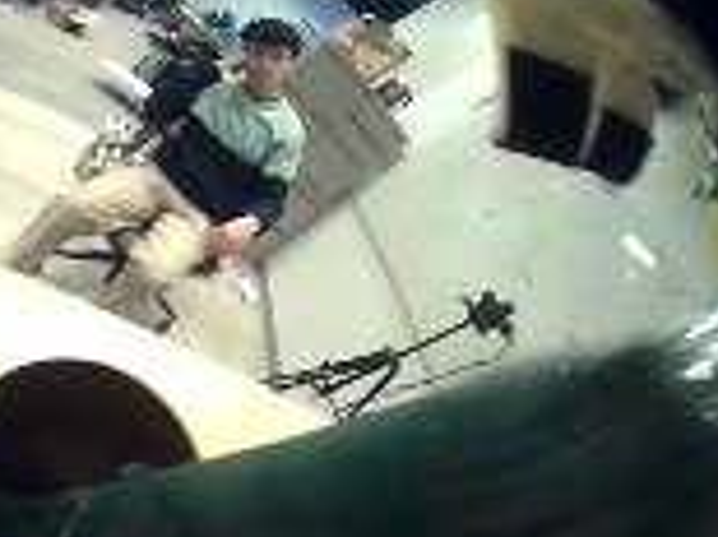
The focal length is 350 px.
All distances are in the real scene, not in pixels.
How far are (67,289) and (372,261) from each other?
150.2cm

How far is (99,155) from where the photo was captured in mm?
1509

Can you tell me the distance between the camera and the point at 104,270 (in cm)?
127.4

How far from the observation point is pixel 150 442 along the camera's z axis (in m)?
0.12

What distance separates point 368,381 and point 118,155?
5.729 ft

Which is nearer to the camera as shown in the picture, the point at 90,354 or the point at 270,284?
the point at 90,354

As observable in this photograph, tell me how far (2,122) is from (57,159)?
15.54 inches

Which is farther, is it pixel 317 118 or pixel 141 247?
pixel 317 118

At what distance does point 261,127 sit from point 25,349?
109.6cm

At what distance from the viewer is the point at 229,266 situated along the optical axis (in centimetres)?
222.0

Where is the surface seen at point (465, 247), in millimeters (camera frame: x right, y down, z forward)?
(490, -113, 1753)

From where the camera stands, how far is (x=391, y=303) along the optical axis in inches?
70.84

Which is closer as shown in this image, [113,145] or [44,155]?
[44,155]

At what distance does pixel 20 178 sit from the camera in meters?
1.13

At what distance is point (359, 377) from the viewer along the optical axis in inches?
45.94

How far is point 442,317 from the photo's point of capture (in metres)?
1.61

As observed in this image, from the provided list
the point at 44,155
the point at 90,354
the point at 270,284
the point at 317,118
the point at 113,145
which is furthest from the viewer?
the point at 270,284

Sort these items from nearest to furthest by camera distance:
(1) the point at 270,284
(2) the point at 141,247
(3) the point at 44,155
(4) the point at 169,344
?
(4) the point at 169,344 → (2) the point at 141,247 → (3) the point at 44,155 → (1) the point at 270,284

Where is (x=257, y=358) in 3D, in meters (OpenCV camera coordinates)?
(-0.562, 0.503, 1.922)

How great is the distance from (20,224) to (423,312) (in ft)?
5.77

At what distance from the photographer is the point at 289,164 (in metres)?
1.29

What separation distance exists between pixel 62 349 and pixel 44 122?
2086 millimetres

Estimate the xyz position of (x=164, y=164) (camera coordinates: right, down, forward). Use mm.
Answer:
(-604, -400, 1108)
